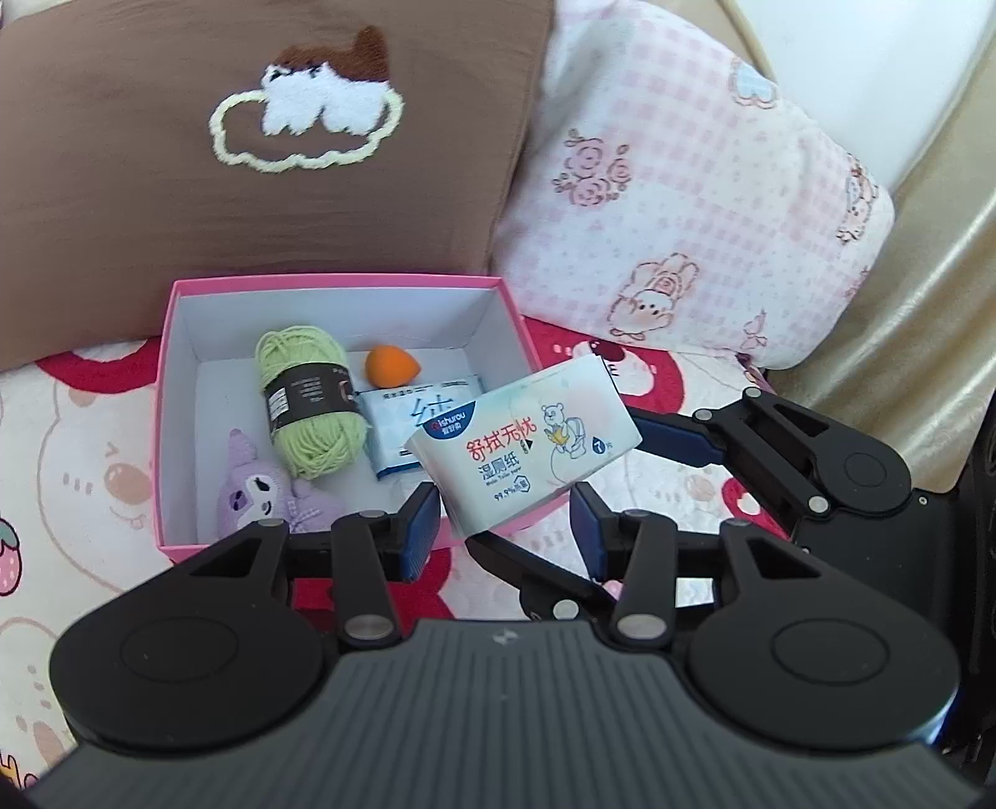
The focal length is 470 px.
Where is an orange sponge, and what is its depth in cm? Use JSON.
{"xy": [389, 368], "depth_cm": 41.4}
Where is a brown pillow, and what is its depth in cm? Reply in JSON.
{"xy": [249, 156], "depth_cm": 29.2}
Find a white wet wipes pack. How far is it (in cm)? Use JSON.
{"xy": [523, 448], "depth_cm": 16.0}
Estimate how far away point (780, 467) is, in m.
0.141
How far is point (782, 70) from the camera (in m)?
0.469
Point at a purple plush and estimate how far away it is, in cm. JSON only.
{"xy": [262, 498], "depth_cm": 30.1}
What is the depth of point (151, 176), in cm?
26.6
